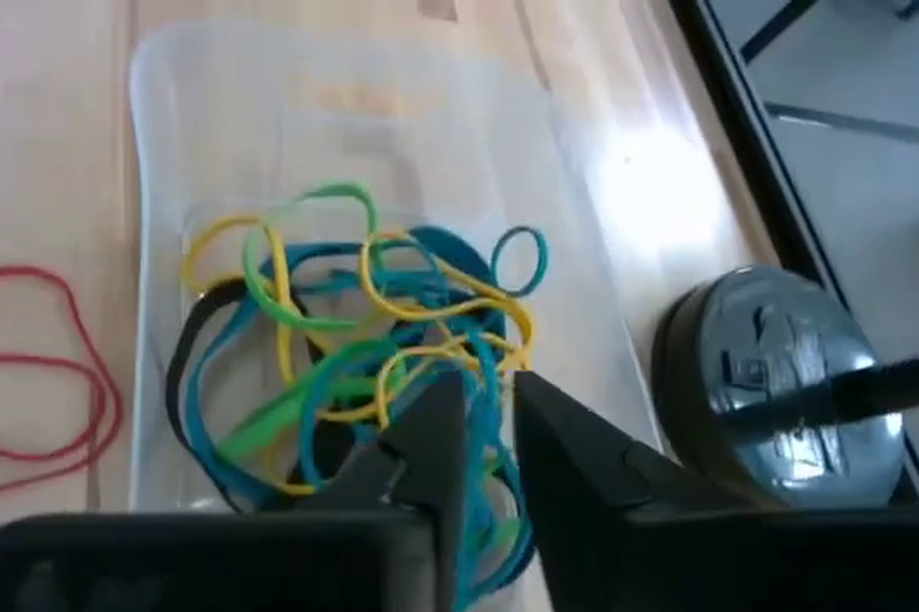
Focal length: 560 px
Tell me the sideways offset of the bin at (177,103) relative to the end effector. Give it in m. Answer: left by 0.126
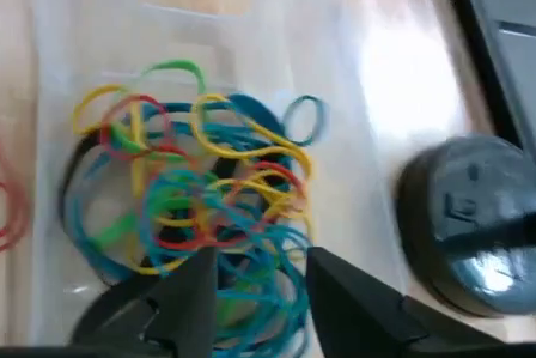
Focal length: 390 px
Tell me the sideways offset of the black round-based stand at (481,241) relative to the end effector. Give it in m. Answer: right by 0.146
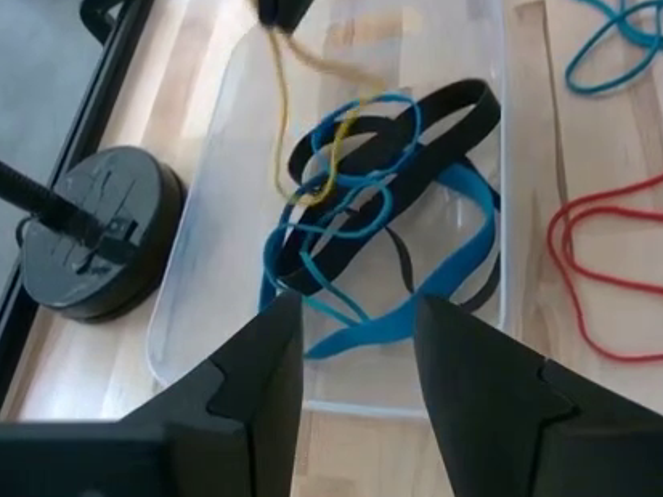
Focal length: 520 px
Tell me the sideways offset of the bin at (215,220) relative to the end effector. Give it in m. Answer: left by 0.075
